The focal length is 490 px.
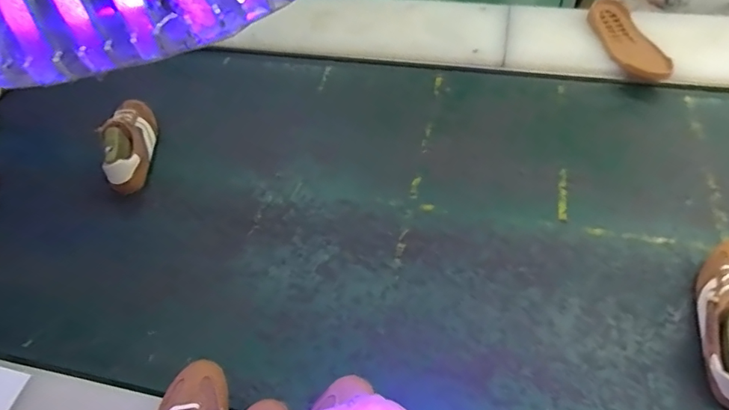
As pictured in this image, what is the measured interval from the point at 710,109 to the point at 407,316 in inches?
31.63

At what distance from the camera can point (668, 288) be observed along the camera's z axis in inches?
30.15

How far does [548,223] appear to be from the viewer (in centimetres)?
86.4

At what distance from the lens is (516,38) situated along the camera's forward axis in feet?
3.75

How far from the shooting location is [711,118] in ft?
3.31

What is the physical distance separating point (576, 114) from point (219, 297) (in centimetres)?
80.4

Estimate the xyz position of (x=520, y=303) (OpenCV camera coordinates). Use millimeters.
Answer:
(247, 155, 767)

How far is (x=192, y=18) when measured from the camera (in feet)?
0.27

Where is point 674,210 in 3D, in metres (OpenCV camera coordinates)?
(0.552, 0.010, 0.862)

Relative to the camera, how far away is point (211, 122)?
1164 mm

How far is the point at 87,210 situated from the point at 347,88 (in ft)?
2.04

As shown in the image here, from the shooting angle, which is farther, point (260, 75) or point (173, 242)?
point (260, 75)

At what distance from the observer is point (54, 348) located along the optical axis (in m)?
0.79

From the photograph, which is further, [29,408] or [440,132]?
[440,132]

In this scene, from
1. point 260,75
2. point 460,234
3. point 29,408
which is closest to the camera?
point 29,408

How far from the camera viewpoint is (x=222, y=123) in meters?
1.17

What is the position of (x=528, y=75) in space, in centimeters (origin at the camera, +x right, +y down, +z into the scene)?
(37.6, -29.6, 111.8)

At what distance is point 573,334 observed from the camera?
72.7 centimetres

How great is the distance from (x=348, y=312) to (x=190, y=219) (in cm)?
38.3

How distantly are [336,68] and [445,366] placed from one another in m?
0.78

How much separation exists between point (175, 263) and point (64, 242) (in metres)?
0.23

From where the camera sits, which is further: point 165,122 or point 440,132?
point 165,122

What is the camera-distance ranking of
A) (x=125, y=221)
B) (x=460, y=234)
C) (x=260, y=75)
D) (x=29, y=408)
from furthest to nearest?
1. (x=260, y=75)
2. (x=125, y=221)
3. (x=460, y=234)
4. (x=29, y=408)
